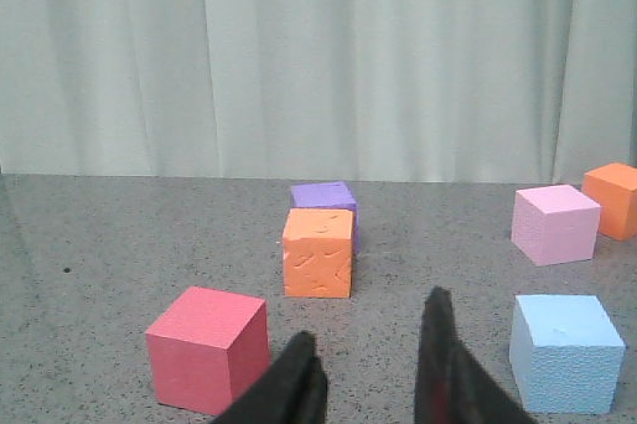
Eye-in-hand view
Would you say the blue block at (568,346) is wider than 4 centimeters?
Yep
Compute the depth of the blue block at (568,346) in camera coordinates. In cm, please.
About 40.2 centimeters
